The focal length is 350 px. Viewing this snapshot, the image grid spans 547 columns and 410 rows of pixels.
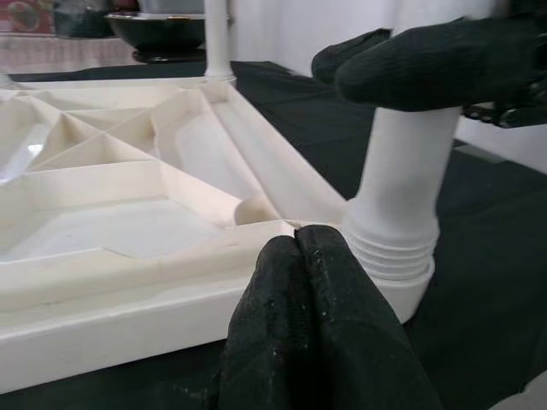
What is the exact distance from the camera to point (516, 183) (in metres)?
0.39

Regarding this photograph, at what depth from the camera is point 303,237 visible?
0.291 ft

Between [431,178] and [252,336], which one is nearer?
[252,336]

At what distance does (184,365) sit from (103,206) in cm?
15.0

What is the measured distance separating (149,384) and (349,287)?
0.443ft

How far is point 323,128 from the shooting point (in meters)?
0.49

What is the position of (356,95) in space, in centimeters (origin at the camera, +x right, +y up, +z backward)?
(2.8, 4.0, -12.4)

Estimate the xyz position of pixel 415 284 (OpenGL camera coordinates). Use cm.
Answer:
(7.3, -4.1, -18.5)

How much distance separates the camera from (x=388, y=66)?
114mm

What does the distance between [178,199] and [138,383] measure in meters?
0.14

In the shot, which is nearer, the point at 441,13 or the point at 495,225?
the point at 441,13

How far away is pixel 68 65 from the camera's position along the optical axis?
113.5 centimetres

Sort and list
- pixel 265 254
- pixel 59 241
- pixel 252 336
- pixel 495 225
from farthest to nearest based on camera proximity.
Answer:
pixel 495 225
pixel 59 241
pixel 265 254
pixel 252 336

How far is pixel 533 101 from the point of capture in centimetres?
12.6

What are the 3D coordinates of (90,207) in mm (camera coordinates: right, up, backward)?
(-140, -1, -259)

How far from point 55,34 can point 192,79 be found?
0.86 m

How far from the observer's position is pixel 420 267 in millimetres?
183

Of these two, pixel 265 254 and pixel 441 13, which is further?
pixel 441 13

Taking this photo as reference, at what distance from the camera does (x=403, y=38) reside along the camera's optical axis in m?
0.11

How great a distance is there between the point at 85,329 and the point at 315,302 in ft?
0.47

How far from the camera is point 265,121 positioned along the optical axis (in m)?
0.36

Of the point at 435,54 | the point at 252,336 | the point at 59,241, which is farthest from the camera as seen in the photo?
the point at 59,241

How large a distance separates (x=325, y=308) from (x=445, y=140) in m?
0.12
